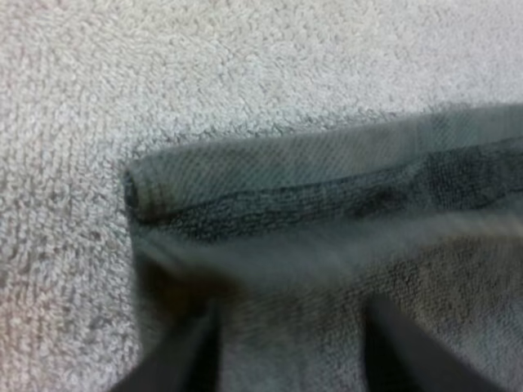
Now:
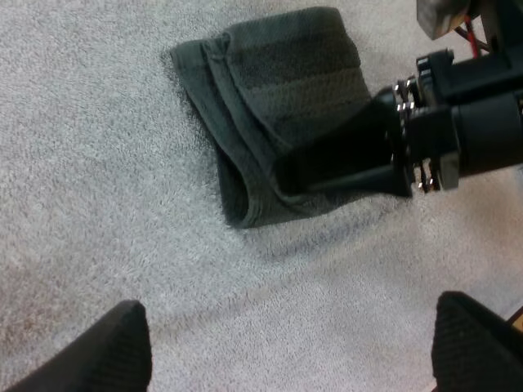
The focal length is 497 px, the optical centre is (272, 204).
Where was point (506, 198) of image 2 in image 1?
out of view
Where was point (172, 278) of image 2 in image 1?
out of view
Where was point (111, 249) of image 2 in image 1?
out of view
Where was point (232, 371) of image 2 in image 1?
out of view
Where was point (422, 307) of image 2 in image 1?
out of view
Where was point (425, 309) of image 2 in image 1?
out of view
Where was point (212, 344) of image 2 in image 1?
out of view
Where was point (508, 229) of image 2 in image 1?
out of view
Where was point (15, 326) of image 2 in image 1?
out of view
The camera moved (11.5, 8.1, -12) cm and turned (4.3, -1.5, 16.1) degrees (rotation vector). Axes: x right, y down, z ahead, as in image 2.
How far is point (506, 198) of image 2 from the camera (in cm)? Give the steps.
In image 1: out of view, so can't triangulate
Estimated depth: about 50.6 cm
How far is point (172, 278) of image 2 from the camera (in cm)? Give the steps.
In image 1: out of view, so can't triangulate
Estimated depth: about 30.2 cm
